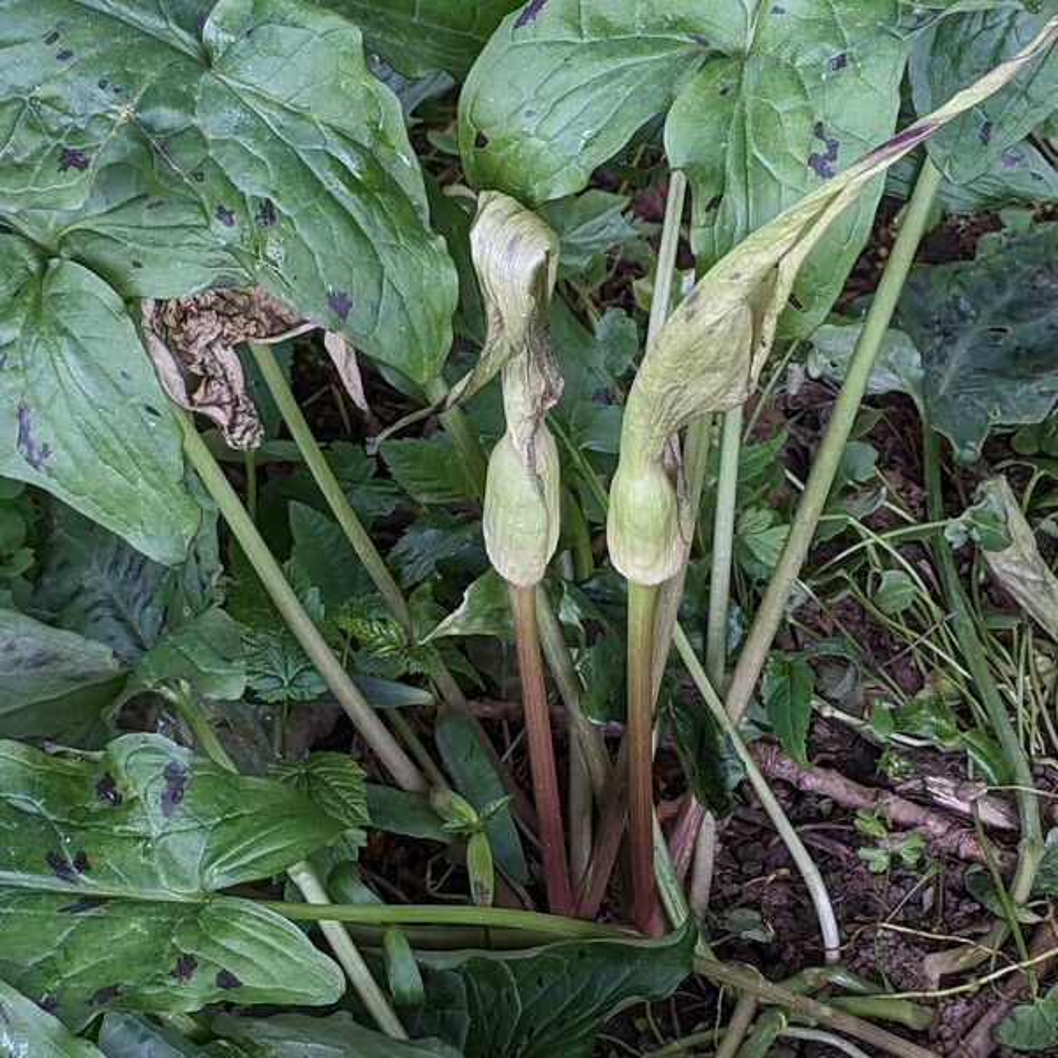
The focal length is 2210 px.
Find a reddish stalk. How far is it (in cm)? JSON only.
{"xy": [542, 750], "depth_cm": 67.5}
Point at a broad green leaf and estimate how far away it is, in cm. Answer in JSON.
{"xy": [549, 993], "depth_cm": 64.1}
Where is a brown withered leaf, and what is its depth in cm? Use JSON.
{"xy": [212, 351], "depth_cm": 63.0}
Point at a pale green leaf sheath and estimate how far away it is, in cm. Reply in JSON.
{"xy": [526, 387], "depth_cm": 57.8}
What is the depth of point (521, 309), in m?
0.554
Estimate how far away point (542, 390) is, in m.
0.578
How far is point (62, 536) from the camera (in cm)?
72.1
